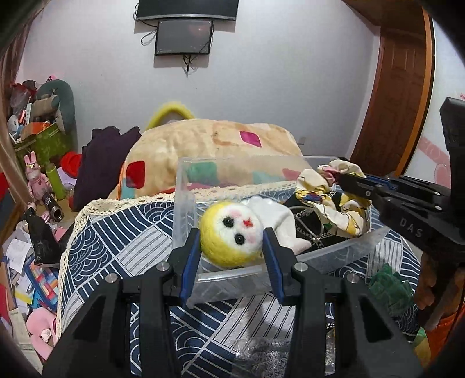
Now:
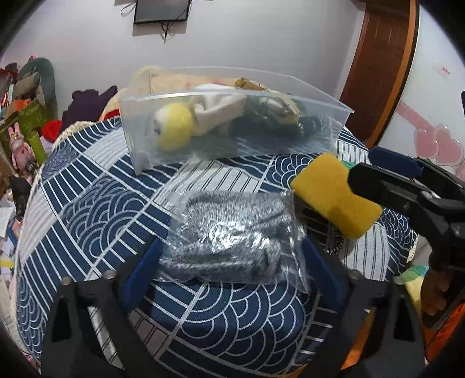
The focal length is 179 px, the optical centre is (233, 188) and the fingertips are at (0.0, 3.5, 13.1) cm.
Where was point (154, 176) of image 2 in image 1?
[210, 313]
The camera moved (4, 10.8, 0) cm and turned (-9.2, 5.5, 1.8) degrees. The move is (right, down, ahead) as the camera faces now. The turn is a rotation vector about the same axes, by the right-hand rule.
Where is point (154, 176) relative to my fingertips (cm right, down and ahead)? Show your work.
In image 1: (210, 313)
Lens distortion: too large to triangulate
Estimated depth: about 15.5 cm
Right of the camera: about -7.3 cm
Down from the camera: about -1.1 cm
From the fingertips = (right, down, depth) - fingertips = (-7.3, -1.1, 15.5) - (0.0, 3.5, 13.1) = (-7.3, -4.6, 2.4) cm
If I closed now, would that point be between the fingertips? no
